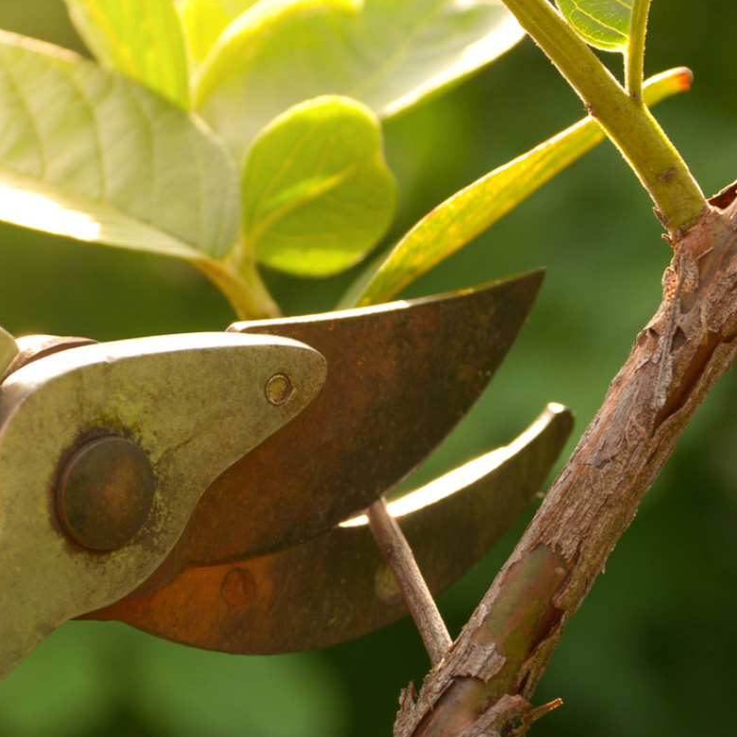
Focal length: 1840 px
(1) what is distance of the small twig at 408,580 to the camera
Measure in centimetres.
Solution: 19.7 centimetres
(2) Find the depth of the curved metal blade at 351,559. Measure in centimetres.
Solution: 21.1 centimetres
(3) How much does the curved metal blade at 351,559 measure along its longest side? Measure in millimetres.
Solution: 58 millimetres
